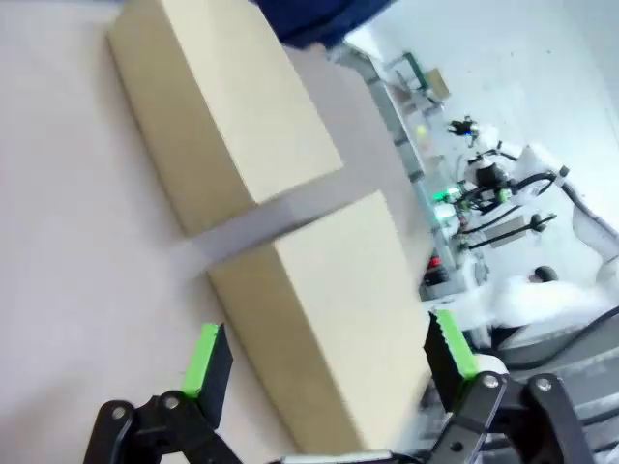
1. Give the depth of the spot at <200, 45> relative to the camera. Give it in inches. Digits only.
10.1
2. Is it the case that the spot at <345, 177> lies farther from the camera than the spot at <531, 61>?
no
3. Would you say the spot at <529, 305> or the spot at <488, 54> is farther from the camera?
spot at <488, 54>
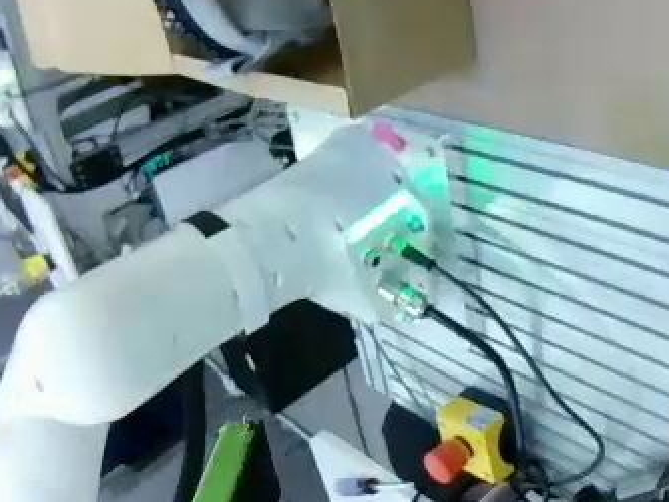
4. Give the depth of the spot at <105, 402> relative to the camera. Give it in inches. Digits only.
19.2
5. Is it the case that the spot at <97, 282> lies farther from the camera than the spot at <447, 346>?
no
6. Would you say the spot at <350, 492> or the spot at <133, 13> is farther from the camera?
spot at <350, 492>
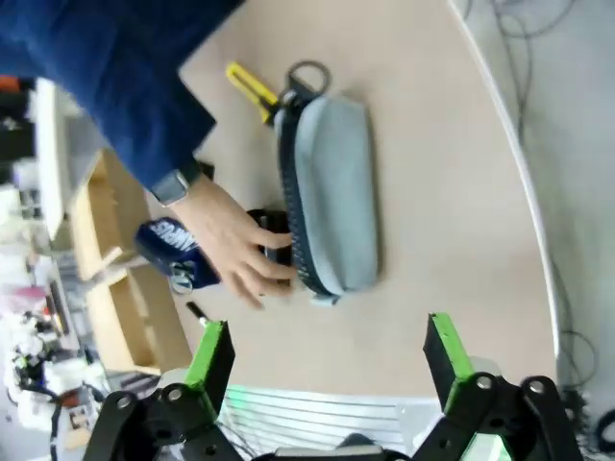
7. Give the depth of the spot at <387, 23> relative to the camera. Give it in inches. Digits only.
13.0
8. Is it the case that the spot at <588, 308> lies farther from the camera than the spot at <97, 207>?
no
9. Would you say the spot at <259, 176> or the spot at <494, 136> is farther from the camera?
spot at <259, 176>
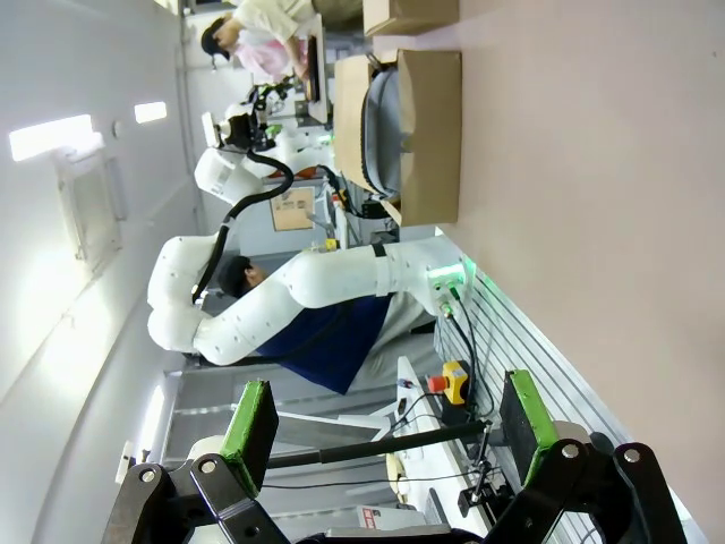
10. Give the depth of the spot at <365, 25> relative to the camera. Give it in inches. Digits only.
21.9
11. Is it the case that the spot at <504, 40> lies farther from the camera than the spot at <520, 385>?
yes
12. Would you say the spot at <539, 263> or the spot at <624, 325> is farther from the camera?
spot at <539, 263>
